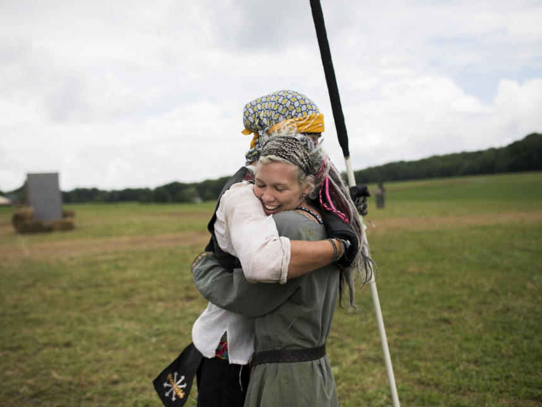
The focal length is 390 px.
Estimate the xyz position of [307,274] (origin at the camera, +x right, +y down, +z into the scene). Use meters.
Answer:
(0.15, 0.28, 1.55)

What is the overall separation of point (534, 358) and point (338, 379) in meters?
2.23

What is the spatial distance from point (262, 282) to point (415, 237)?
13.1 metres

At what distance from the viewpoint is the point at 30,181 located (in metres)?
23.4

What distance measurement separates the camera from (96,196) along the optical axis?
232ft

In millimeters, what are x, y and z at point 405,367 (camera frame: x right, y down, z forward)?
(1527, 1861, 4413)

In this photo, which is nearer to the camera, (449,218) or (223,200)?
(223,200)

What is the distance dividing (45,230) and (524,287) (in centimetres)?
2311

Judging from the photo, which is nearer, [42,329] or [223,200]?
[223,200]

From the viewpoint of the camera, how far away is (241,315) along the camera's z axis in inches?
71.9

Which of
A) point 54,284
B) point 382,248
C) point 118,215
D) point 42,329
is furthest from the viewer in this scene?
point 118,215

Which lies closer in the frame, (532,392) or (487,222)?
(532,392)

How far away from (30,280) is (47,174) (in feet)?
55.1

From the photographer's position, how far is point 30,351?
519cm

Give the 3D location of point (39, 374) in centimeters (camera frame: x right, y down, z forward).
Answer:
(-269, 199, 456)

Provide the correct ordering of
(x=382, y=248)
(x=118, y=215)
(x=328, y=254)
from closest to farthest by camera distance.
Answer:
(x=328, y=254) < (x=382, y=248) < (x=118, y=215)

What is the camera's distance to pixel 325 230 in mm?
1627

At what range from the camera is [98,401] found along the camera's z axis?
3987 mm

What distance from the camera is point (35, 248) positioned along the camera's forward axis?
601 inches

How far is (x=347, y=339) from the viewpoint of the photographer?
17.3 ft

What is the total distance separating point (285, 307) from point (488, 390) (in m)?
3.41

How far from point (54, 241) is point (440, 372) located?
17764mm

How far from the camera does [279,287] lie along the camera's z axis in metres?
1.53
